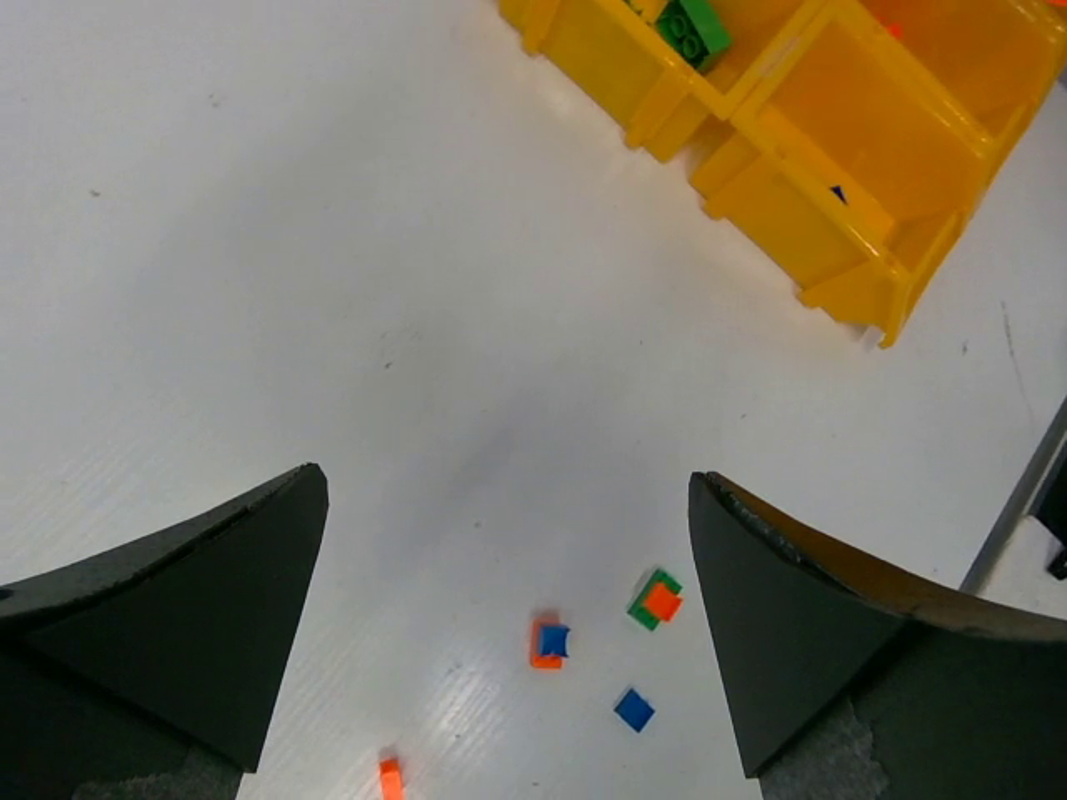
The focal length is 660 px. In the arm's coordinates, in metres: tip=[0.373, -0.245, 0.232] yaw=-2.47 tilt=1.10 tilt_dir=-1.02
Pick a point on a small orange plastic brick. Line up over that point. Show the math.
Small orange plastic brick: pixel (661, 600)
Going straight down, the gripper lands at: (428, 515)
Offset right in the image: about 0.133 m
Offset up in the image: about -0.045 m
Image right, in the arm's axes = (cos(yaw), sin(yaw)) = (cos(-2.47), sin(-2.47)) = (-0.783, -0.622)
Image up, in the arm's axes = (-sin(yaw), cos(yaw)) = (0.622, -0.783)
Move = offset right * image right + offset up * image up = 0.133 * (-0.783, -0.622) + (-0.045) * (0.622, -0.783) = (-0.132, -0.047) m
New position = tip + move = (0.373, -0.245) + (-0.132, -0.047) = (0.241, -0.292) m
Distance to move = sqrt((-0.132)^2 + (-0.047)^2) = 0.140 m
Lined up already (within 0.02 m)? 0.140 >= 0.02, so no
